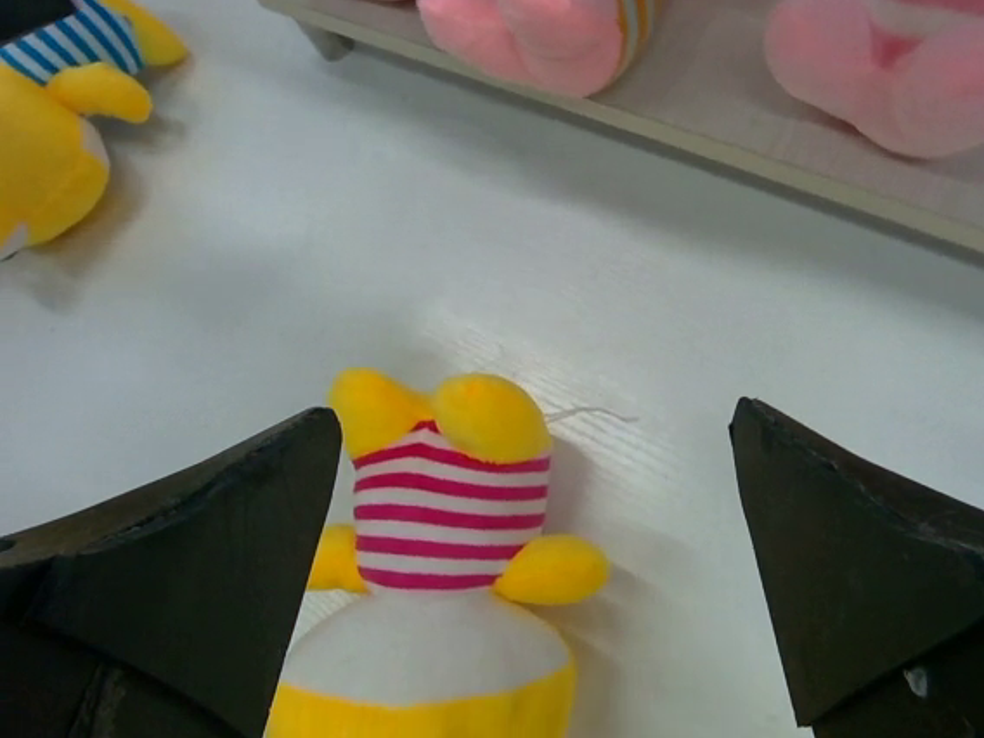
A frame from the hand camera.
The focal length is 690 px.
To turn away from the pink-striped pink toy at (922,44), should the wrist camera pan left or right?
left
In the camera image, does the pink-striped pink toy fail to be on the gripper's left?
yes
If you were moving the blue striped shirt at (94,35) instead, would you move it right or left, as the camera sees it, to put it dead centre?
right
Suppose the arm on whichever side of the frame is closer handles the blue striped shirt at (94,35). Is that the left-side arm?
yes
